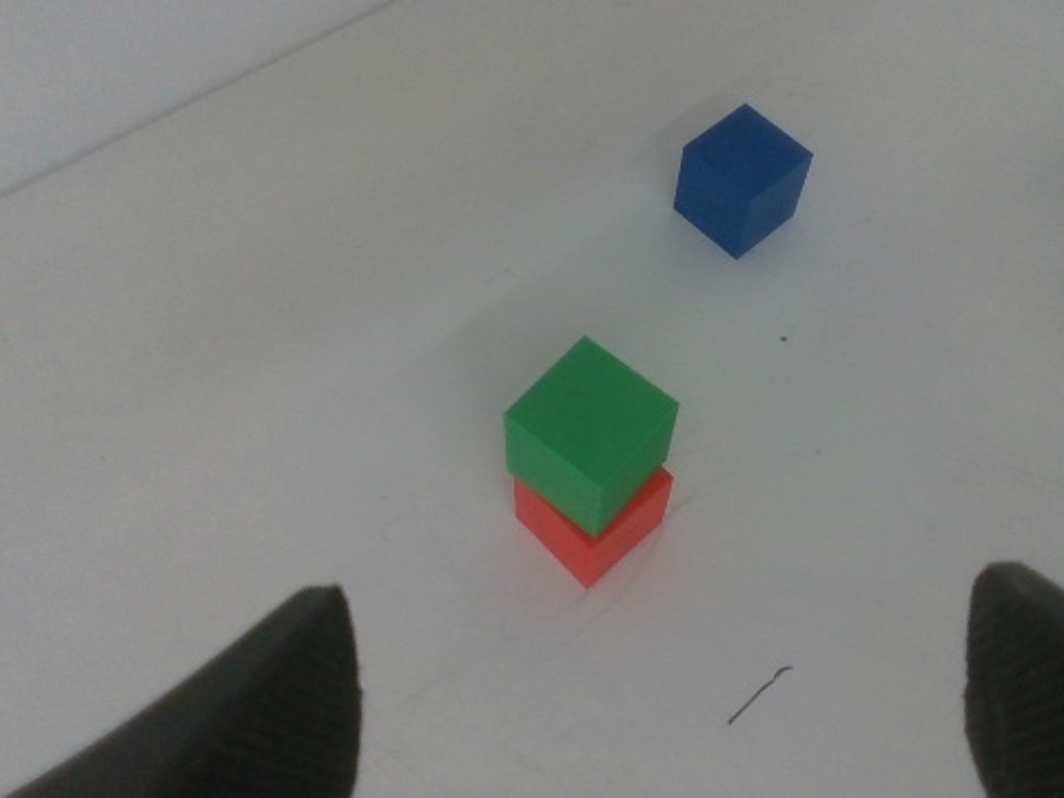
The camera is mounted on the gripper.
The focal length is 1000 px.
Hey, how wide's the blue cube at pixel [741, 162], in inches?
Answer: 2.8
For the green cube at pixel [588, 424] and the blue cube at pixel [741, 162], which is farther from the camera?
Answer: blue cube
